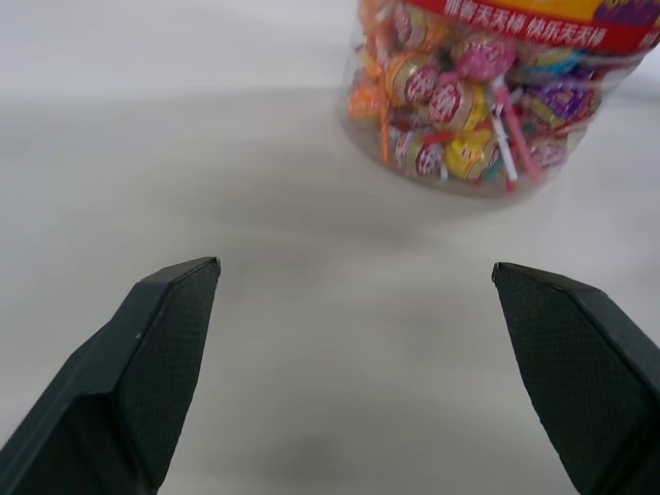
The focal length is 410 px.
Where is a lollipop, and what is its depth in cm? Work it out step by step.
Location: (423, 31)
Edges: (395, 22), (446, 40)
Apparent size = sqrt((446 - 395)^2 + (40 - 22)^2) = 54 px
Physical size ≈ 2.3 cm
Depth = focal length * physical size / apparent size = 410 * 2.3 / 54 = 17.5 cm
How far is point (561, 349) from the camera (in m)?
0.074
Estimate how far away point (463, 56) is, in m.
0.160
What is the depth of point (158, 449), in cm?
6.7
